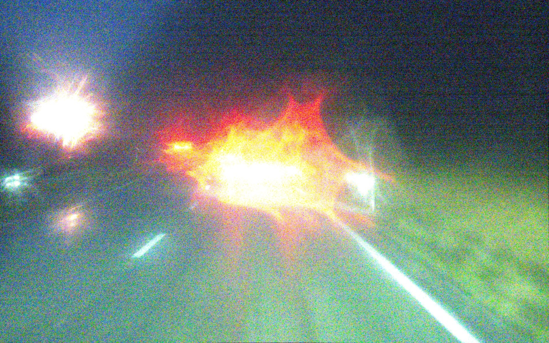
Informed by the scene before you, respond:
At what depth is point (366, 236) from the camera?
17700mm

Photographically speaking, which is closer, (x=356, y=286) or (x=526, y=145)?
(x=356, y=286)

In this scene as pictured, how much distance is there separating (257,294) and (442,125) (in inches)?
1029

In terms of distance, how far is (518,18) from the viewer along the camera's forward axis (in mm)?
23343

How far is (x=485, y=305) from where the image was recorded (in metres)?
9.15

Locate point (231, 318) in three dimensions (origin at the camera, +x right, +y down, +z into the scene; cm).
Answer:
(-38, 138, 903)

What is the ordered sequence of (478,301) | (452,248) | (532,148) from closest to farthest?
1. (478,301)
2. (452,248)
3. (532,148)

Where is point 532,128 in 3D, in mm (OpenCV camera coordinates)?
(6110, -916, 23022)

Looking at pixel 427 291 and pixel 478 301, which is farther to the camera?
pixel 427 291

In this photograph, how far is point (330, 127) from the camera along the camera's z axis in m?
61.9

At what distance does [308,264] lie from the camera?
13.7 m

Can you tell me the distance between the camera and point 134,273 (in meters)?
12.3

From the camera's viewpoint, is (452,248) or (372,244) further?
(372,244)

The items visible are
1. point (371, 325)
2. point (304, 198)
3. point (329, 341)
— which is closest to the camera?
point (329, 341)

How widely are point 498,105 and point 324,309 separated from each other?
2227 cm

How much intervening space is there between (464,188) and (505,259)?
866 cm

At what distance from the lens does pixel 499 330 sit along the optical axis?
27.5 ft

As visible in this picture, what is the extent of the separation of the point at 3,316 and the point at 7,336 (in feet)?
3.51

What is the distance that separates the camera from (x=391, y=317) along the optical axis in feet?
30.2

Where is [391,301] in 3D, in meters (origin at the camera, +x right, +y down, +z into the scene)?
(1.25, 1.41, 10.36)

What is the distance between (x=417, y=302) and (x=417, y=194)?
1561cm

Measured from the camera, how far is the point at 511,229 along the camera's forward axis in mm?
14560

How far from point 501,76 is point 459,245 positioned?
19.7m
